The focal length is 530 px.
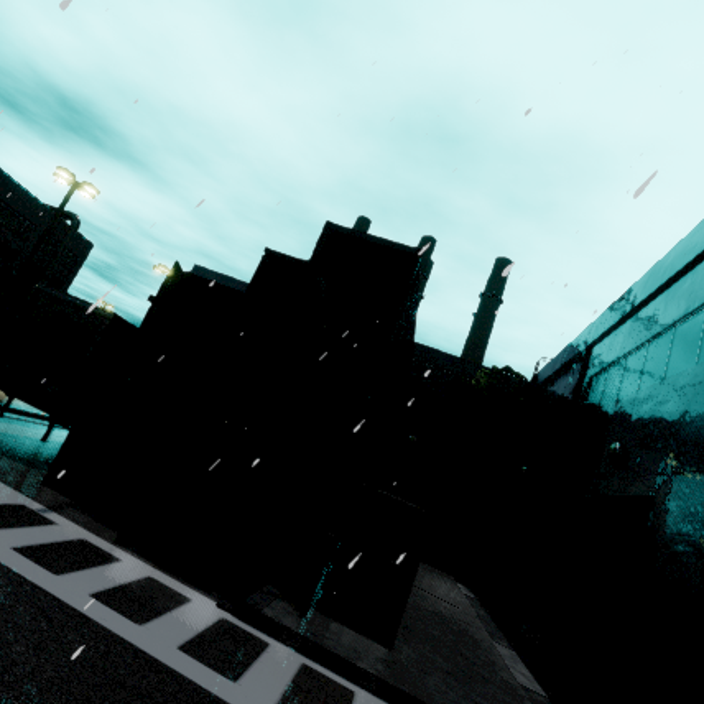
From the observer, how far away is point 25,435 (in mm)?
15737

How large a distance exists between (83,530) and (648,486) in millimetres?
11242

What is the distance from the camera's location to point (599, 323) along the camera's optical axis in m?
19.2

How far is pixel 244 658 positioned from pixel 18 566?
327 centimetres

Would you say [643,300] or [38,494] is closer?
[38,494]

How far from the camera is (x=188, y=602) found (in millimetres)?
8702

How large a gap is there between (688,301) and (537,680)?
9795mm

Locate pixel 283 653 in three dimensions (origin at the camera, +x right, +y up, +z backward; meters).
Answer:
(-1.09, -4.48, -8.55)

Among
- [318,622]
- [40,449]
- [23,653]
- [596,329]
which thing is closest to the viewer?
[23,653]

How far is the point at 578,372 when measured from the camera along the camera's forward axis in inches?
788

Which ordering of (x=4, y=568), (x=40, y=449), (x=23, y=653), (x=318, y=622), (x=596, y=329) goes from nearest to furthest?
1. (x=23, y=653)
2. (x=4, y=568)
3. (x=318, y=622)
4. (x=40, y=449)
5. (x=596, y=329)

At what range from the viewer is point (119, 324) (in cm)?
1336

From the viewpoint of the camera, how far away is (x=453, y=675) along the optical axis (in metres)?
10.8

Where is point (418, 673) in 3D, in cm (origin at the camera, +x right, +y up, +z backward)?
(106, -536, -985)

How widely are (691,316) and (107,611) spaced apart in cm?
1284

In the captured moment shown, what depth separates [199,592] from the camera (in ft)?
30.8

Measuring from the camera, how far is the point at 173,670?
21.1ft

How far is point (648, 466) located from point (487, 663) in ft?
18.6

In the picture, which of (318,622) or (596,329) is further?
(596,329)

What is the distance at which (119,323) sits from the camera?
13.3 meters

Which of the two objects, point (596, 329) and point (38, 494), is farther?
point (596, 329)

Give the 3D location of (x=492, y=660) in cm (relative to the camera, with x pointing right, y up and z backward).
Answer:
(318, -703, -1362)

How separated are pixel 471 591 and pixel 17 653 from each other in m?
25.0
